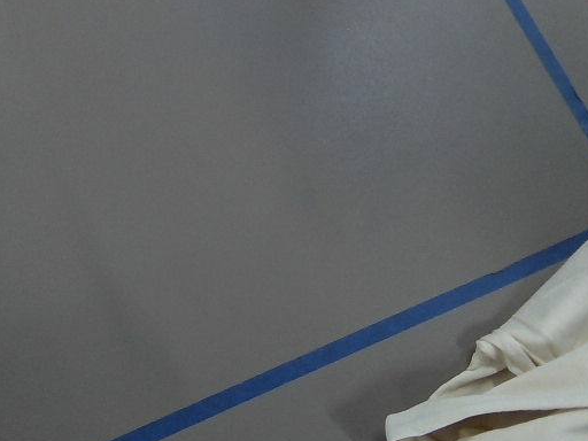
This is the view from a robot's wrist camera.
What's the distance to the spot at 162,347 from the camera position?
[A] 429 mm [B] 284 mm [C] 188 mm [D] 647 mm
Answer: [B] 284 mm
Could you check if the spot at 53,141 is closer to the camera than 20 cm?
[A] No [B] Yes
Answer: [A] No
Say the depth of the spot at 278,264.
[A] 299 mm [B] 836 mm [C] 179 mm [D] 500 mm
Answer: [A] 299 mm
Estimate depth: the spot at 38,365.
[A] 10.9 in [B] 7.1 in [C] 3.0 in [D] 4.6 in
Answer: [A] 10.9 in
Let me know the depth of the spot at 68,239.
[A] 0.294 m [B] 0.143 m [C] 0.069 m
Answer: [A] 0.294 m
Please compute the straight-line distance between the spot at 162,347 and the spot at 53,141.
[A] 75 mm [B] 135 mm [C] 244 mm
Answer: [B] 135 mm
